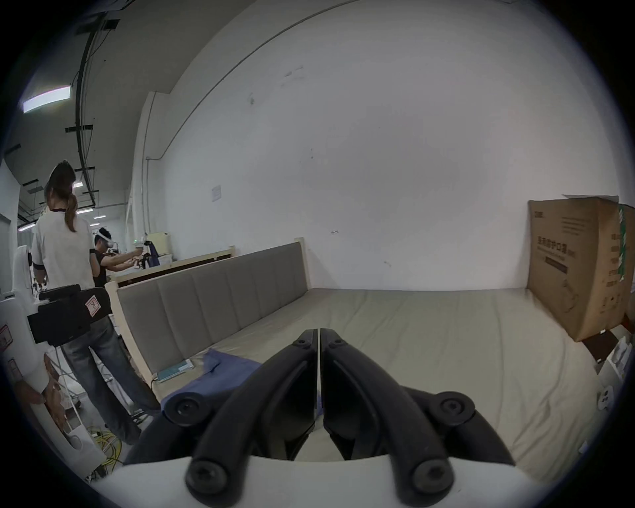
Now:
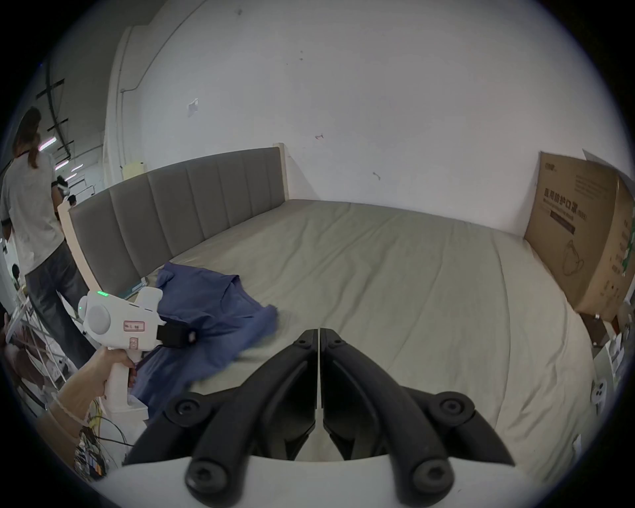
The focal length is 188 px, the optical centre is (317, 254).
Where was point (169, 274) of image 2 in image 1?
[216, 361]
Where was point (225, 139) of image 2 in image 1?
[249, 228]
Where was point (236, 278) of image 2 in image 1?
hidden
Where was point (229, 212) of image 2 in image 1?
[261, 305]
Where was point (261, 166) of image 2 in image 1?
[286, 261]
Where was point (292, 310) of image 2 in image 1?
hidden
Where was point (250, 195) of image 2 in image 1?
[278, 288]
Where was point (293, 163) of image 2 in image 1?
[313, 255]
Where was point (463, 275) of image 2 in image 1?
[464, 348]
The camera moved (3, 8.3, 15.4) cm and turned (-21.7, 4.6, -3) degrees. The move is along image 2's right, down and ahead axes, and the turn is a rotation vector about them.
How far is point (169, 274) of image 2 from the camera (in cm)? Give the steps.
In image 1: (216, 361)
Lens distortion: too large to triangulate
Depth by eye ≈ 47.8 cm
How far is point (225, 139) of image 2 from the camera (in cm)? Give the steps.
In image 1: (249, 228)
Lens distortion: too large to triangulate
Depth by eye ≈ 123.3 cm
